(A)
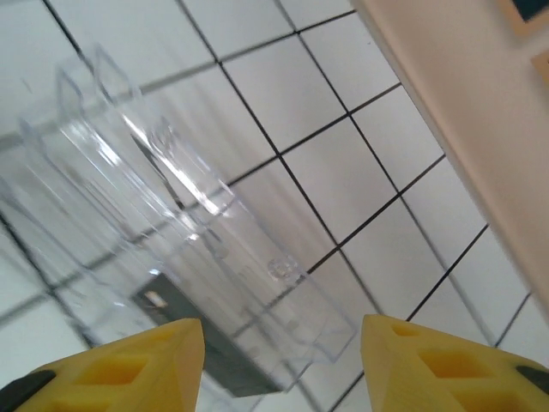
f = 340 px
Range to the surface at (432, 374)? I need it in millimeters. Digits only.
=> 61
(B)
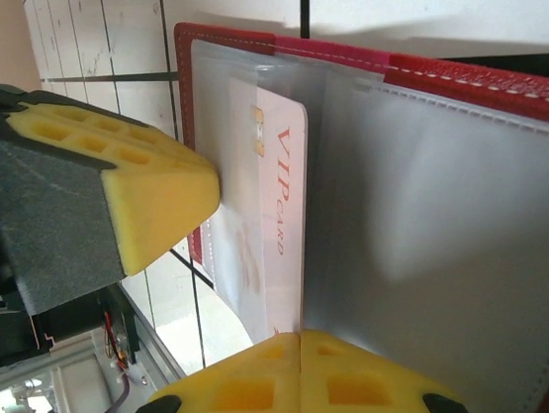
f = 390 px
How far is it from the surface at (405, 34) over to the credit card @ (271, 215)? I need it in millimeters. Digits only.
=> 49
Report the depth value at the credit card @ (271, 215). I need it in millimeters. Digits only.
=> 96
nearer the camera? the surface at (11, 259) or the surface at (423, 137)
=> surface at (423, 137)
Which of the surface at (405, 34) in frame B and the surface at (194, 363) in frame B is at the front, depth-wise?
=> surface at (405, 34) in frame B
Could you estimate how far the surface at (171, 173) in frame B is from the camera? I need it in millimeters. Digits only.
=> 119
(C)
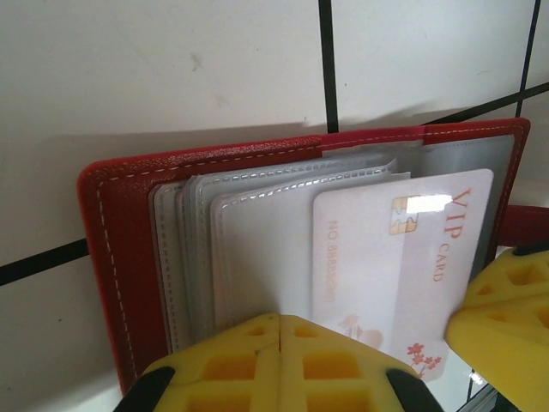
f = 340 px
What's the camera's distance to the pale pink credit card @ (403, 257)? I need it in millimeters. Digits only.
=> 96
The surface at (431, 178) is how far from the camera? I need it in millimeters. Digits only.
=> 90
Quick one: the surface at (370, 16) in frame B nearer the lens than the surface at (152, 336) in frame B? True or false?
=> True
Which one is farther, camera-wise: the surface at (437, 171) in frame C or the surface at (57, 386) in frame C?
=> surface at (437, 171) in frame C
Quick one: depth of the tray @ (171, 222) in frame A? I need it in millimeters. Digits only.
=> 254
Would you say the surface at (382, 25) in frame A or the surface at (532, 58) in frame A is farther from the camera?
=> surface at (382, 25) in frame A
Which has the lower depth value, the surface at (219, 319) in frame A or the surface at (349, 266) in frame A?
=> surface at (219, 319) in frame A
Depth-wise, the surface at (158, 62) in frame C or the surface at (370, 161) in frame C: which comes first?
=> surface at (158, 62) in frame C
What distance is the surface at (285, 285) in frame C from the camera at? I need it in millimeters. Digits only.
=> 87
